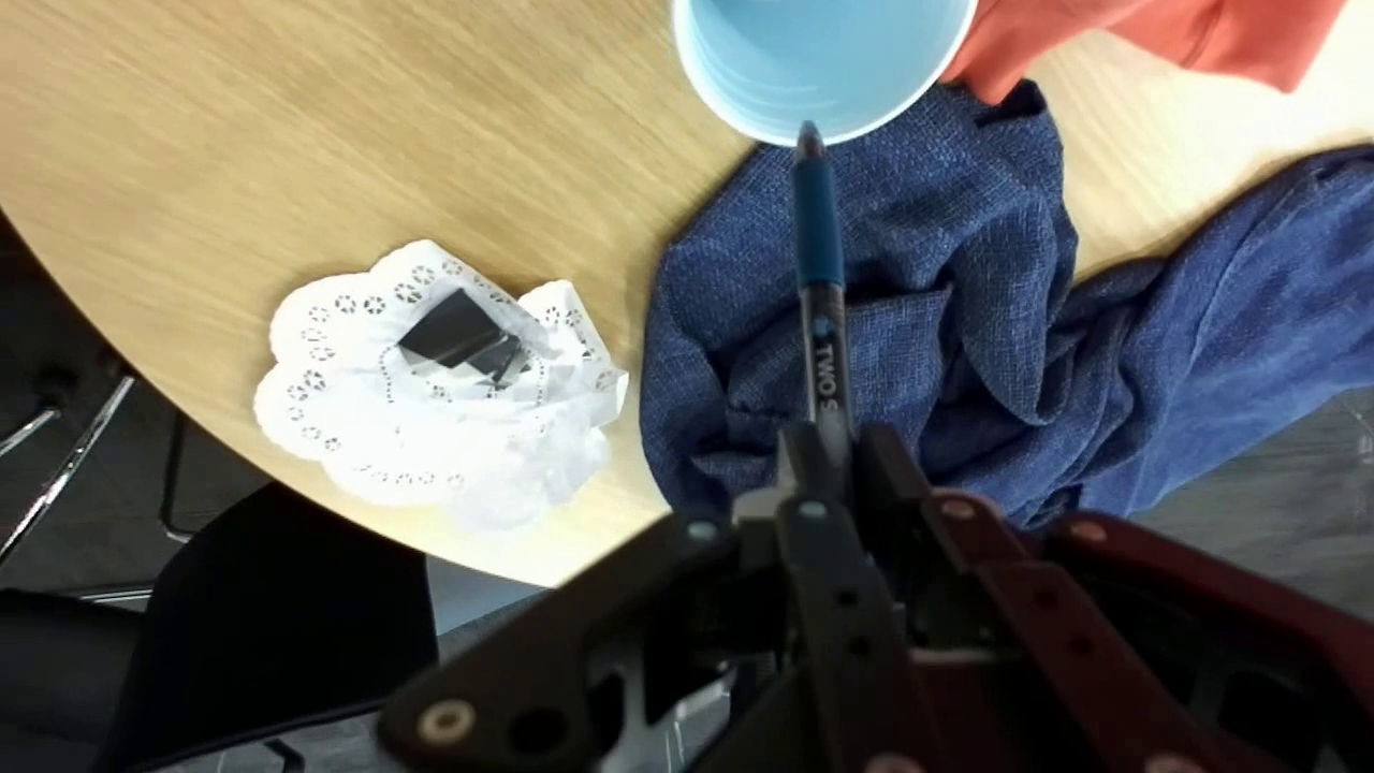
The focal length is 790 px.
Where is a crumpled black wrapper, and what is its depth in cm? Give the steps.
Position in the image: (456, 332)
Edges: (426, 313), (498, 379)
Apparent span = √((498 - 426)² + (379 - 313)²) = 98 px
Physical span ≈ 5.3 cm
Depth = focal length · physical span / apparent span = 790 · 5.3 / 98 = 42.7 cm
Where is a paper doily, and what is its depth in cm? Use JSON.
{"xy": [334, 377], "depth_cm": 47.3}
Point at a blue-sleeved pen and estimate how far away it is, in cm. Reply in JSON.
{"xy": [819, 219], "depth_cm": 17.9}
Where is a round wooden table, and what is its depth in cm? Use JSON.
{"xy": [483, 119], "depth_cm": 37.6}
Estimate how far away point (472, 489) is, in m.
0.560
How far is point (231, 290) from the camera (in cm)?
42.6
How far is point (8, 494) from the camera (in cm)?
149.6
